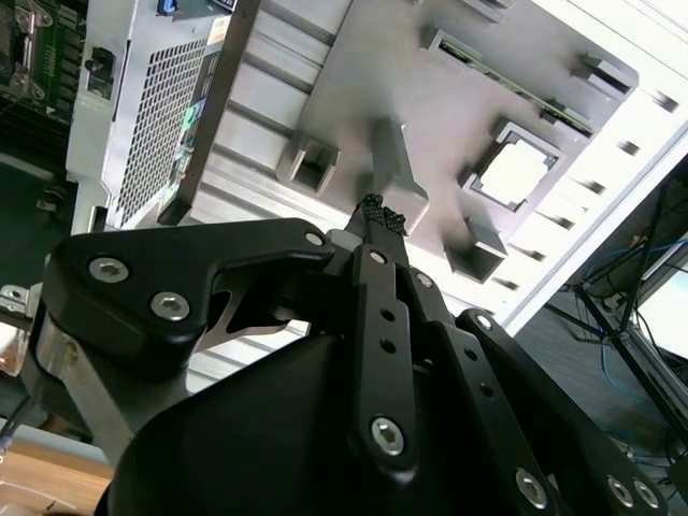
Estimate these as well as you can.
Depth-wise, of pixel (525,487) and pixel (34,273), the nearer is pixel (525,487).
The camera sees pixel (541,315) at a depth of 1500 mm.
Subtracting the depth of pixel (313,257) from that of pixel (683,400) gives 992 mm.
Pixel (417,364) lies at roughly 99 mm from the camera.
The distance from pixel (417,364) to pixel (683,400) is 1379 mm.
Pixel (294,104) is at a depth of 344 mm.
